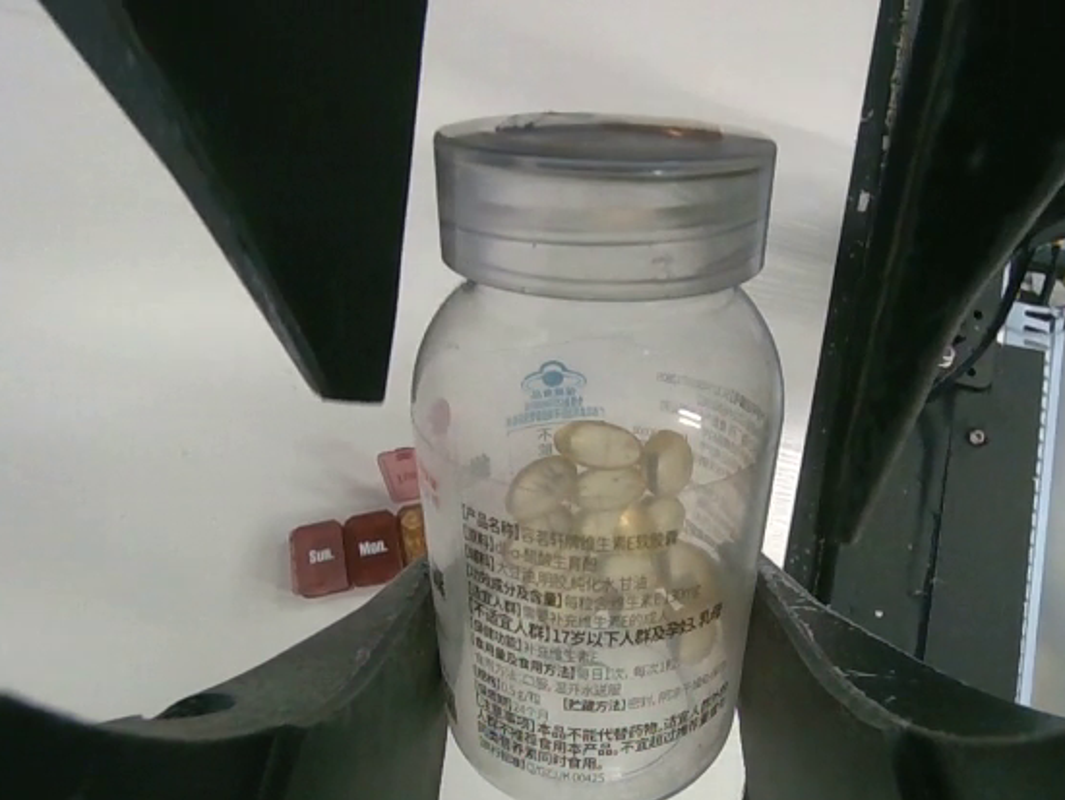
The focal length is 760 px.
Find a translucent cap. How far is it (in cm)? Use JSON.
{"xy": [583, 204], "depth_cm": 7.6}
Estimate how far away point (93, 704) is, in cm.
40.2
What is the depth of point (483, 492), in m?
0.094
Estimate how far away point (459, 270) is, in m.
0.089
